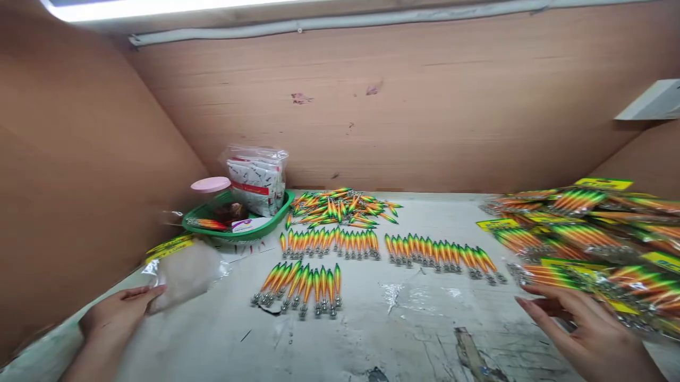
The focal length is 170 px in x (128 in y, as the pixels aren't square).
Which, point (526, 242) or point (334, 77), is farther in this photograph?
point (526, 242)

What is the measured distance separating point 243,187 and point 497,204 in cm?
79.5

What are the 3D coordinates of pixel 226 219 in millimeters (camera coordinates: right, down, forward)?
(-346, 116, 533)

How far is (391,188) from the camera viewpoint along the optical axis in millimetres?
588

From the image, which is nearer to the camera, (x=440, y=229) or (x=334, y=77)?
(x=334, y=77)

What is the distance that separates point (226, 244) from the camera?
46.7 centimetres

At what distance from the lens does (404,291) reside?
13.30 inches

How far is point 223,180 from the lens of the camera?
454 mm

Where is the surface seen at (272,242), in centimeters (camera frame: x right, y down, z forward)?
(-17.2, 19.0, 46.5)

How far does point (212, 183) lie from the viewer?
43.7 cm

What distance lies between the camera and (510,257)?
39.4cm

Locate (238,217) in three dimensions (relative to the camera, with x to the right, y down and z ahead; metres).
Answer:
(-0.304, 0.107, 0.530)

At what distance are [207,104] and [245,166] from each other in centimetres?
21.6

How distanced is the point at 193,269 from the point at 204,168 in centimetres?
44.2

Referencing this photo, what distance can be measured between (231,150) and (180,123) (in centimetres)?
15.0

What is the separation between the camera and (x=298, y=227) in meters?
0.51

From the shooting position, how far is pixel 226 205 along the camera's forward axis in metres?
0.52

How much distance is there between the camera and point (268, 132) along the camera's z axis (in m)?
0.47

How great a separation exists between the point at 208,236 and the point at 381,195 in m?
0.57

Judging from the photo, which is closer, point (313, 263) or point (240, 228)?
point (313, 263)

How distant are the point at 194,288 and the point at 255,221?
23.1cm
